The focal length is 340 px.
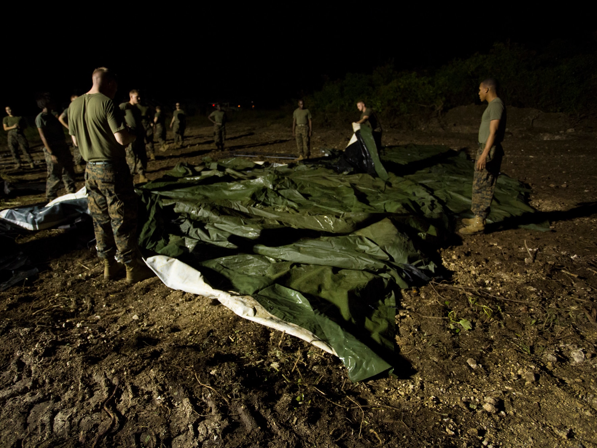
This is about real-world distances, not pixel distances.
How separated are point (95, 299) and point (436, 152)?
281 inches

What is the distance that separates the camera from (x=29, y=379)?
2140mm

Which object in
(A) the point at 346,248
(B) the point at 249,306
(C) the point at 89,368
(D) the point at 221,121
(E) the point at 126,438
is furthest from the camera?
(D) the point at 221,121

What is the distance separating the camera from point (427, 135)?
39.9 feet

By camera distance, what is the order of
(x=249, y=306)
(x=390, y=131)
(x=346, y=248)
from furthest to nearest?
(x=390, y=131) → (x=346, y=248) → (x=249, y=306)

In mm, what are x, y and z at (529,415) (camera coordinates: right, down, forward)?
(1324, 1097, 1961)

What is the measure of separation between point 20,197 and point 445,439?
23.6 feet

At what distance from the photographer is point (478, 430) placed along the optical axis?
6.20 feet

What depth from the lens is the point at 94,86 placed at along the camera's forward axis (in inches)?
110

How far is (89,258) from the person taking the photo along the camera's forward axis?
3.74 meters

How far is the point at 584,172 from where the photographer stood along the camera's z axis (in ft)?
21.4

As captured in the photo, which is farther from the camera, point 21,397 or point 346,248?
point 346,248

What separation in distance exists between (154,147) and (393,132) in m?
8.67

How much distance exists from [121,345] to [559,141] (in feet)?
38.4

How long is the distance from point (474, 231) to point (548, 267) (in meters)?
0.94

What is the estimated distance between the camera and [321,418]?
195 cm

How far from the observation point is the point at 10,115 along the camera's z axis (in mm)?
8605

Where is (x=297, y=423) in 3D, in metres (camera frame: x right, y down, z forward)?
(-0.01, 1.13, 1.92)

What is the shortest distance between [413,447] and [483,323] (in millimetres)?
1363

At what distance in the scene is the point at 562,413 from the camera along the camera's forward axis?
1.95 meters

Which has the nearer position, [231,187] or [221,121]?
[231,187]

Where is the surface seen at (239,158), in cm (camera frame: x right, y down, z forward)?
(-122, -136, 696)

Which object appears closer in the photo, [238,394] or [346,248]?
[238,394]
